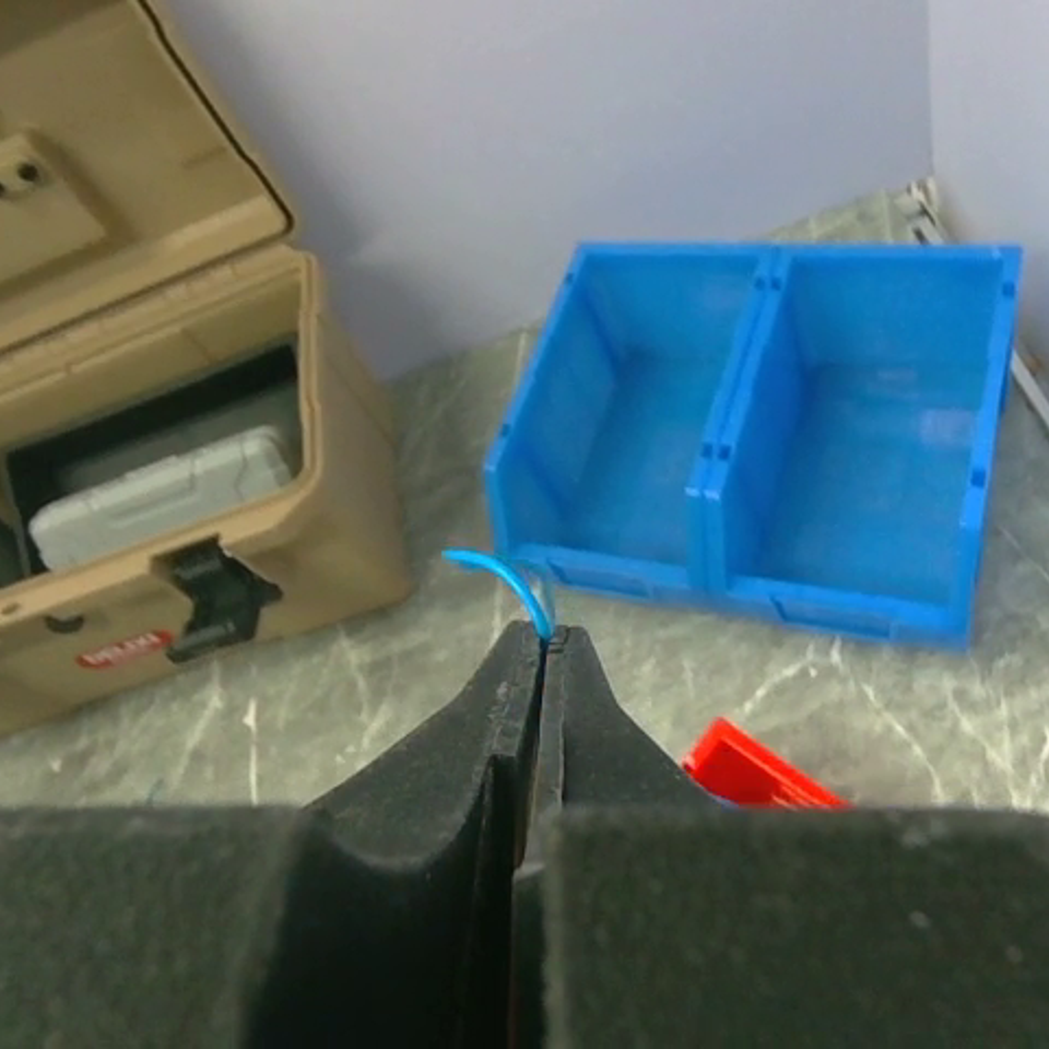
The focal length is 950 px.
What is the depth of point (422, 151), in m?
0.699
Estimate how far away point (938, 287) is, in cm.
61.0
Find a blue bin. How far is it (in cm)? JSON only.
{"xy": [739, 457], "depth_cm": 57.6}
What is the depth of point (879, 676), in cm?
58.4
